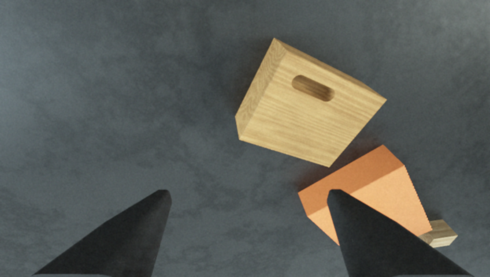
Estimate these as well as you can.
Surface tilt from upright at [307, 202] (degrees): 0°
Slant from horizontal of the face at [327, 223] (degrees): 0°
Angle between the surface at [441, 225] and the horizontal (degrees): 90°
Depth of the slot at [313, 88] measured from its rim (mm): 9 millimetres
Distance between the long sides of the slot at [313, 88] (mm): 8 millimetres
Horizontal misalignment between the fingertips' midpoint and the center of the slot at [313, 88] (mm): 58 millimetres
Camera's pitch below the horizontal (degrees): 54°
